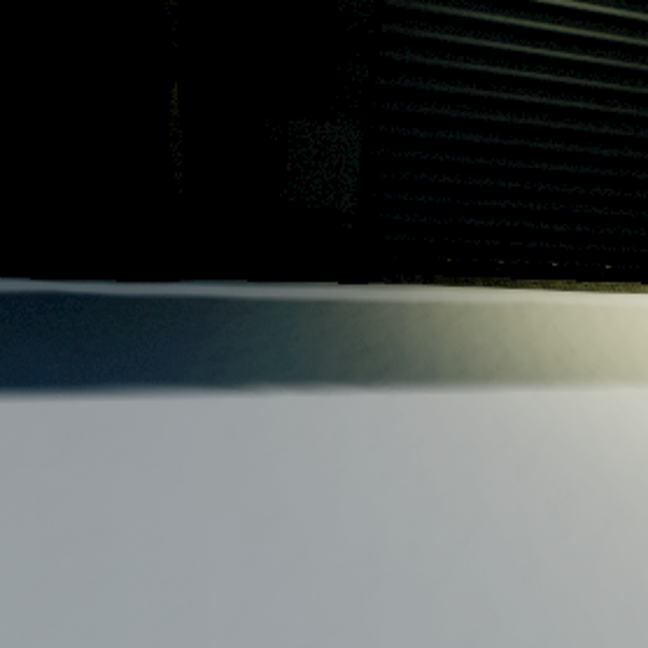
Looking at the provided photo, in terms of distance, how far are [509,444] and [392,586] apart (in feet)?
3.72

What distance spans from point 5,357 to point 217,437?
108cm

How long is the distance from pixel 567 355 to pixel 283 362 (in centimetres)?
168

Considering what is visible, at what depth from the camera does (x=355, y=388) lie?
12.2 feet

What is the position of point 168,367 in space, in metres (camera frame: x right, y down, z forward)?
(-0.72, 0.24, 3.74)

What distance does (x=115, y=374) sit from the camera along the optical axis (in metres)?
3.62

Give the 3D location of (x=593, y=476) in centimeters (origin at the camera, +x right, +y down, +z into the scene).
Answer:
(123, 70, 321)

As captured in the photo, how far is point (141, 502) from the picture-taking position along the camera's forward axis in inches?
112

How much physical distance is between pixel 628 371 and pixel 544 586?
1991mm

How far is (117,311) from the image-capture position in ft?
13.7

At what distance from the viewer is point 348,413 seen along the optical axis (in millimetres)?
3499

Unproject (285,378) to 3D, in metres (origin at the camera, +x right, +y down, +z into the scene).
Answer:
(-0.17, 0.29, 3.73)

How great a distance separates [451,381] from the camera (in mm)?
3864

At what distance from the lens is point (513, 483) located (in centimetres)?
313

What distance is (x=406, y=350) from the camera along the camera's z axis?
4.12 metres

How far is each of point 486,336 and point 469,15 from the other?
1.90m

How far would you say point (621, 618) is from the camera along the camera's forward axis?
2.44 meters

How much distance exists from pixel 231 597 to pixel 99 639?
0.42 m
